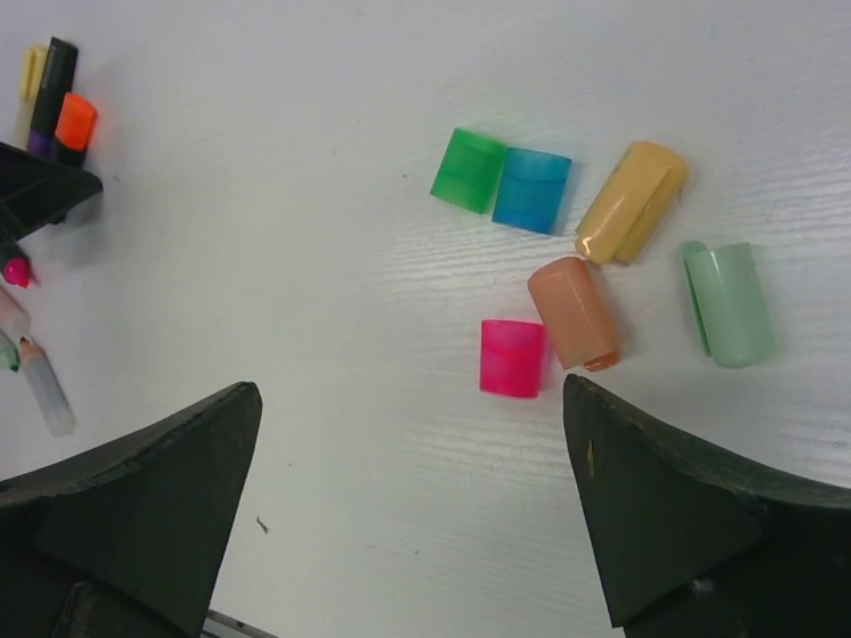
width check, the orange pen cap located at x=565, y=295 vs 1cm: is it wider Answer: Yes.
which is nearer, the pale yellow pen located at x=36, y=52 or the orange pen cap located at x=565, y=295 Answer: The orange pen cap.
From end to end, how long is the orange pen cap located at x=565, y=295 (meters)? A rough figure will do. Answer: 0.04m.
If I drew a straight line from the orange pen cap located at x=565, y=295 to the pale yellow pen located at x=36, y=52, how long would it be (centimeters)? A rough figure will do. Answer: 45cm.
